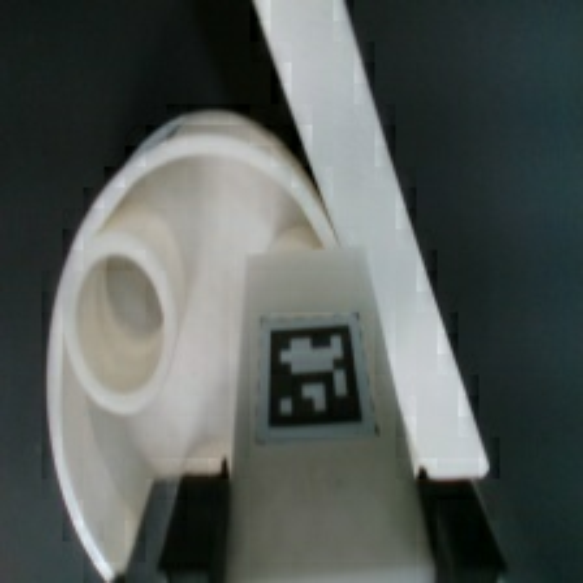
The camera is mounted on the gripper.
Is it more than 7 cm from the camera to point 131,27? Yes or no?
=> yes
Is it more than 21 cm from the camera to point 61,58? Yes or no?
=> no
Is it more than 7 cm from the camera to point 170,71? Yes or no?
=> yes
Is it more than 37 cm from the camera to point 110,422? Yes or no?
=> no
